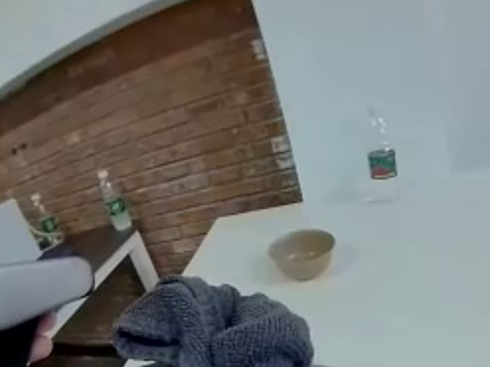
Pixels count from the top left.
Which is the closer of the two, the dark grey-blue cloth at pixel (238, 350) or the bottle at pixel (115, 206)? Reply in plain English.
The dark grey-blue cloth is nearer.

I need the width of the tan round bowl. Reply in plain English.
It measures about 4.0 inches.

